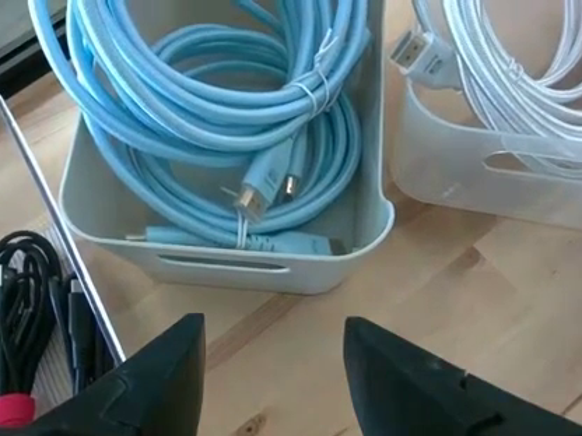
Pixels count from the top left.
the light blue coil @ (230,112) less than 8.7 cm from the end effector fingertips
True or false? False
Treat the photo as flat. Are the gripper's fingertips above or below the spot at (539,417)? Above
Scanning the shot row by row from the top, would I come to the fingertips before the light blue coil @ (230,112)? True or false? False
